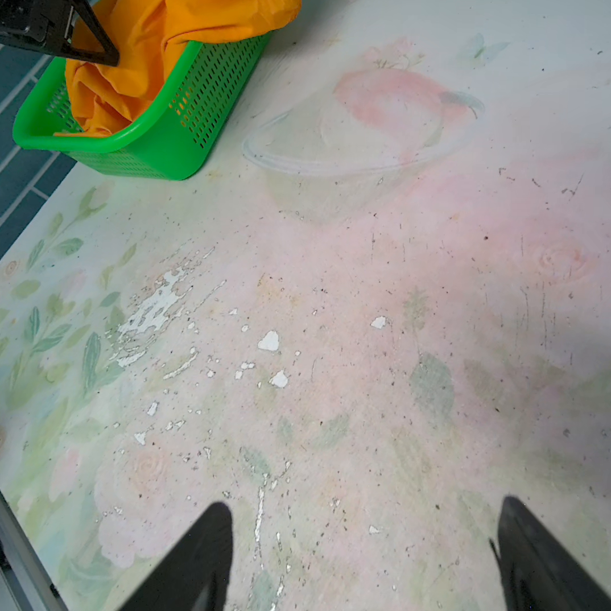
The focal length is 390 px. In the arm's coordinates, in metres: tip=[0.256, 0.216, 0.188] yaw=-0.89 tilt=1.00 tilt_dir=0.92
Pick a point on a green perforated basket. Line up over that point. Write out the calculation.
Green perforated basket: at (156, 149)
Spot straight below the gripper: (447, 515)
Offset right in the picture: about -0.260 m
Offset up in the picture: about 0.324 m
Picture right, in the arm's axes = (cos(yaw), sin(yaw)) = (cos(-0.89), sin(-0.89)) = (0.629, -0.777)
Picture up, in the arm's axes = (-sin(yaw), cos(yaw)) = (0.777, 0.629)
Move = offset right * picture right + offset up * picture up = -0.260 * (0.629, -0.777) + 0.324 * (0.777, 0.629) = (0.088, 0.406) m
Goal = tip + move = (0.256, 0.216) + (0.088, 0.406) = (0.344, 0.622) m
Length of the move = sqrt(0.088^2 + 0.406^2) = 0.415 m
Lined up to begin with (within 0.02 m)? 0.415 >= 0.02, so no
